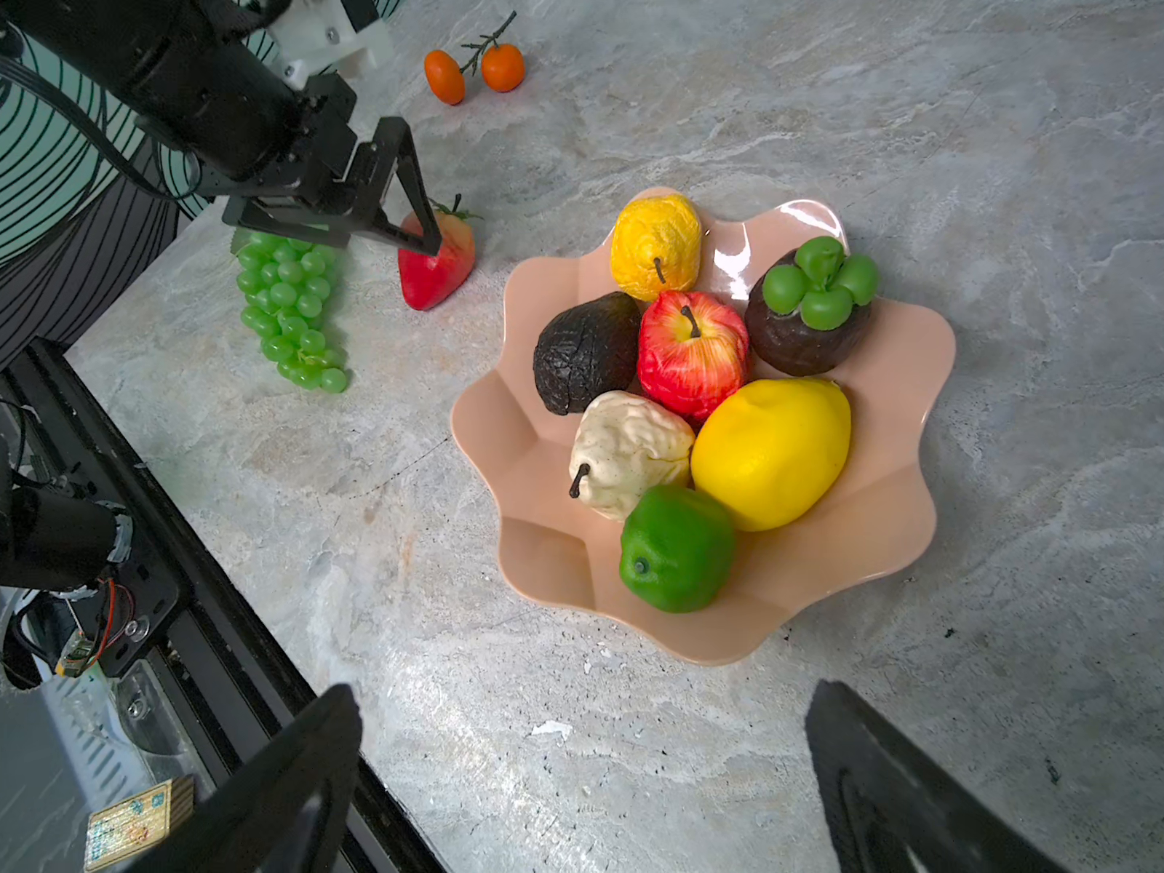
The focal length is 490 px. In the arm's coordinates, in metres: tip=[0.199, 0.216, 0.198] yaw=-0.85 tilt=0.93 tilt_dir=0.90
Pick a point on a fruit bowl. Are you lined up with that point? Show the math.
Fruit bowl: at (534, 544)
Spot straight below the gripper: (661, 687)
Error right in the picture ≈ -0.057 m
Error up in the picture ≈ 0.066 m
Picture right, in the arm's axes = (cos(yaw), sin(yaw)) = (cos(-0.85), sin(-0.85)) = (0.660, -0.751)
Picture up, in the arm's axes = (-sin(yaw), cos(yaw)) = (0.751, 0.660)
Move = error right * picture right + error up * picture up = -0.057 * (0.660, -0.751) + 0.066 * (0.751, 0.660) = (0.012, 0.086) m
Goal = tip + move = (0.199, 0.216) + (0.012, 0.086) = (0.211, 0.302) m
Distance to move = sqrt(0.012^2 + 0.086^2) = 0.087 m
Lined up (within 0.02 m)? 0.087 >= 0.02, so no
